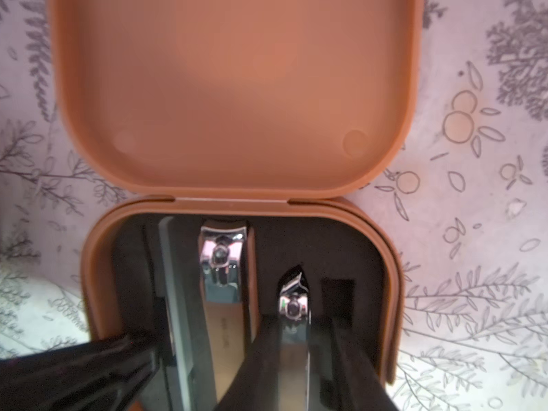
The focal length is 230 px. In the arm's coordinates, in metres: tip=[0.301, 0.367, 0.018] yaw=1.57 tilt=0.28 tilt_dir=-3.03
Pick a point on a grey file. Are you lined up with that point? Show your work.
Grey file: at (172, 285)
Spot straight below the gripper: (305, 334)
Offset right in the picture ≈ -0.053 m
Offset up in the picture ≈ 0.020 m
Picture right, in the arm's axes = (cos(yaw), sin(yaw)) = (cos(1.57), sin(1.57)) = (0.001, 1.000)
Picture up, in the arm's axes = (-sin(yaw), cos(yaw)) = (-1.000, 0.001)
Move = offset right × picture right + offset up × picture up = -0.053 × (0.001, 1.000) + 0.020 × (-1.000, 0.001) = (-0.020, -0.053) m
New position = tip + move = (0.301, 0.367) + (-0.020, -0.053) = (0.281, 0.314) m
Distance to move = √((-0.020)² + (-0.053)²) = 0.057 m
Lined up (within 0.02 m)? 0.057 ≥ 0.02, so no
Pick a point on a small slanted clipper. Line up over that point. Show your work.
Small slanted clipper: at (294, 295)
Spot straight below the gripper: (305, 334)
Offset right in the picture ≈ -0.004 m
Offset up in the picture ≈ 0.019 m
Picture right, in the arm's axes = (cos(yaw), sin(yaw)) = (cos(1.57), sin(1.57)) = (0.001, 1.000)
Picture up, in the arm's axes = (-sin(yaw), cos(yaw)) = (-1.000, 0.001)
Move = offset right × picture right + offset up × picture up = -0.004 × (0.001, 1.000) + 0.019 × (-1.000, 0.001) = (-0.019, -0.004) m
New position = tip + move = (0.301, 0.367) + (-0.019, -0.004) = (0.282, 0.363) m
Distance to move = √((-0.019)² + (-0.004)²) = 0.019 m
Lined up before the move (within 0.02 m)? 0.019 < 0.02, so yes
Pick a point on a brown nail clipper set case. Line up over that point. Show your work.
Brown nail clipper set case: at (242, 215)
Spot straight below the gripper: (305, 334)
Offset right in the picture ≈ -0.023 m
Offset up in the picture ≈ 0.048 m
Picture right, in the arm's axes = (cos(yaw), sin(yaw)) = (cos(1.57), sin(1.57)) = (0.001, 1.000)
Picture up, in the arm's axes = (-sin(yaw), cos(yaw)) = (-1.000, 0.001)
Move = offset right × picture right + offset up × picture up = -0.023 × (0.001, 1.000) + 0.048 × (-1.000, 0.001) = (-0.048, -0.023) m
New position = tip + move = (0.301, 0.367) + (-0.048, -0.023) = (0.253, 0.344) m
Distance to move = √((-0.048)² + (-0.023)²) = 0.053 m
Lined up before the move (within 0.02 m)? 0.053 ≥ 0.02, so no
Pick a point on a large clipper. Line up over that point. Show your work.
Large clipper: at (225, 271)
Spot straight below the gripper: (305, 334)
Offset right in the picture ≈ -0.029 m
Offset up in the picture ≈ 0.029 m
Picture right, in the arm's axes = (cos(yaw), sin(yaw)) = (cos(1.57), sin(1.57)) = (0.001, 1.000)
Picture up, in the arm's axes = (-sin(yaw), cos(yaw)) = (-1.000, 0.001)
Move = offset right × picture right + offset up × picture up = -0.029 × (0.001, 1.000) + 0.029 × (-1.000, 0.001) = (-0.029, -0.029) m
New position = tip + move = (0.301, 0.367) + (-0.029, -0.029) = (0.272, 0.338) m
Distance to move = √((-0.029)² + (-0.029)²) = 0.041 m
Lined up before the move (within 0.02 m)? 0.041 ≥ 0.02, so no
